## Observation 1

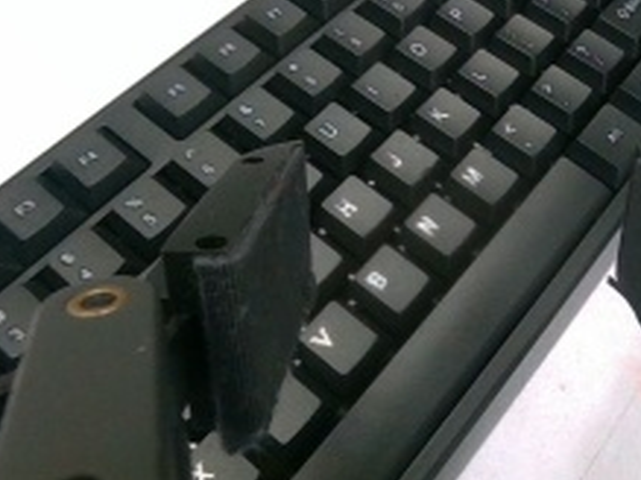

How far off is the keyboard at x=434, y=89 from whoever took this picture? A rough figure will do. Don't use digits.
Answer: one hundred seventy-eight millimetres
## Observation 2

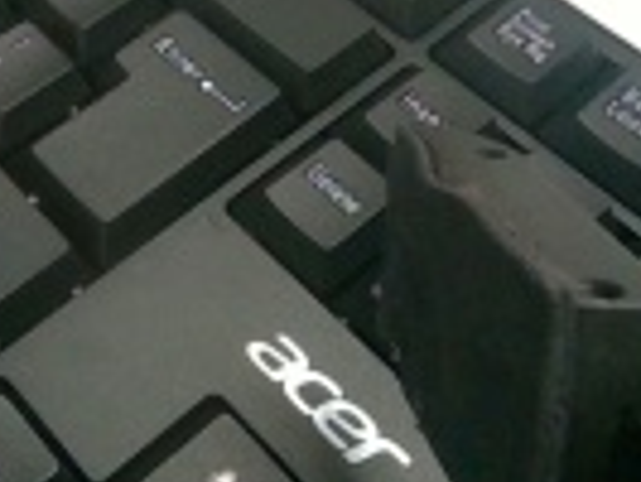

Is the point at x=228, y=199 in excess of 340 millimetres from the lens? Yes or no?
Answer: no
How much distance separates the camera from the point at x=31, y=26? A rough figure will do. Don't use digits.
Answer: one hundred fifty-one millimetres
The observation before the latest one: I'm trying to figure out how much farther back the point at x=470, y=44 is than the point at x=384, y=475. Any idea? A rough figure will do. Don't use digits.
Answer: fifty millimetres
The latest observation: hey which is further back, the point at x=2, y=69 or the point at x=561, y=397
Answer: the point at x=2, y=69
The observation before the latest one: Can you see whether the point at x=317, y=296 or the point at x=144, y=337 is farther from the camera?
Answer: the point at x=317, y=296
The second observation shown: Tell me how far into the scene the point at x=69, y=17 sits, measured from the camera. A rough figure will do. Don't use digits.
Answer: one hundred fifty-two millimetres
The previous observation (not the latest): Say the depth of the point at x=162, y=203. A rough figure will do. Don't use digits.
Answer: one hundred sixty-two millimetres
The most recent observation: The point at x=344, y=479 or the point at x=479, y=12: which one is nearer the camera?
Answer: the point at x=344, y=479
